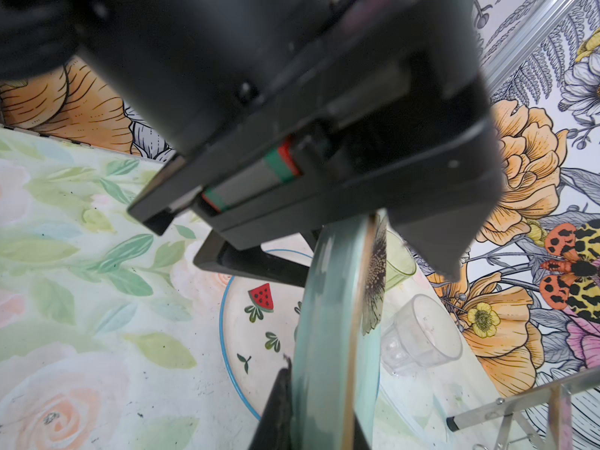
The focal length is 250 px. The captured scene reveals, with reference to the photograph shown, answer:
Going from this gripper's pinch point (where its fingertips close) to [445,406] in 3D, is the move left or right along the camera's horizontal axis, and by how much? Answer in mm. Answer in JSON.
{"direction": "right", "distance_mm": 214}

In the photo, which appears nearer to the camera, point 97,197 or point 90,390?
point 90,390

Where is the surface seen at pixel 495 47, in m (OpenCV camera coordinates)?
(0.381, -0.322, 0.497)

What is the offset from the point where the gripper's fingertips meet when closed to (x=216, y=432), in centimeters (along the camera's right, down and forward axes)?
(-7.3, 11.1, 11.8)

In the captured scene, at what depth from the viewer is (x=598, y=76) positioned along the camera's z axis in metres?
0.414

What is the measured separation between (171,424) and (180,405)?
1.3 cm

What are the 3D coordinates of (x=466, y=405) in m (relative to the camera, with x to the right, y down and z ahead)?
(0.265, 0.269, 0.378)

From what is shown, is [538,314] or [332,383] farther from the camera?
[538,314]

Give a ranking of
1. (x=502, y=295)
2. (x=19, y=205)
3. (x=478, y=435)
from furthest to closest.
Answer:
(x=502, y=295) → (x=478, y=435) → (x=19, y=205)

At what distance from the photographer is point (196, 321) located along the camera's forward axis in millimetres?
262

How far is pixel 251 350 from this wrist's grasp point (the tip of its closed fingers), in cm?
17.2

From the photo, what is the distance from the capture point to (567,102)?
440 millimetres

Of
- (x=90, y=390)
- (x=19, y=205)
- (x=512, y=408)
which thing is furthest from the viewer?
(x=512, y=408)

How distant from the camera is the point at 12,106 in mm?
343

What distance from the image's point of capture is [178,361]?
232 millimetres

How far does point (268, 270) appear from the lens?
114 mm

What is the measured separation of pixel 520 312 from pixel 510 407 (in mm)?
236

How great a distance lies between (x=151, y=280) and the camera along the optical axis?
0.878 ft

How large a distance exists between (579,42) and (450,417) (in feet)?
2.038

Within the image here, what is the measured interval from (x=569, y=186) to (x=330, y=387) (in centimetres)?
59.0

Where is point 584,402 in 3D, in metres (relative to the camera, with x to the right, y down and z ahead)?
(0.452, 0.263, 0.371)

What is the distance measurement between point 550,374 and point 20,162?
0.798 metres

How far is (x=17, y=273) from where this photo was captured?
219 mm

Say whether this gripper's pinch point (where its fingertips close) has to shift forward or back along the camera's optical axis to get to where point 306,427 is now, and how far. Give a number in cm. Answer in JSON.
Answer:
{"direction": "back", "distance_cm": 2.8}

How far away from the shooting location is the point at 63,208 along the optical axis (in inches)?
10.73

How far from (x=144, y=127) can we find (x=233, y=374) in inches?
14.73

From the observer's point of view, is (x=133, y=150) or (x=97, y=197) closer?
(x=97, y=197)
